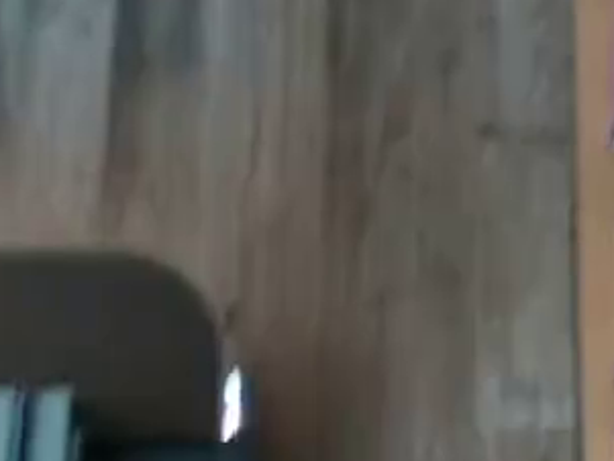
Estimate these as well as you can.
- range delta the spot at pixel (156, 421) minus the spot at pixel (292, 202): -0.397 m
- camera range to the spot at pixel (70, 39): 1.188 m
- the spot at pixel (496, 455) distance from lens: 1.046 m
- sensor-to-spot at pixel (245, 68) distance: 1.170 m
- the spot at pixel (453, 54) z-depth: 1.162 m
